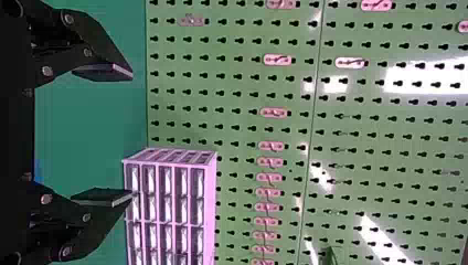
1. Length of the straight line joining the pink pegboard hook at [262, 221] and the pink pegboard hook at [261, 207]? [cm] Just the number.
4.9
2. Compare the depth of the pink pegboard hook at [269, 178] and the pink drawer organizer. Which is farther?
pink pegboard hook
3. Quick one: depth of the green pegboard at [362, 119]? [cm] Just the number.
68.1
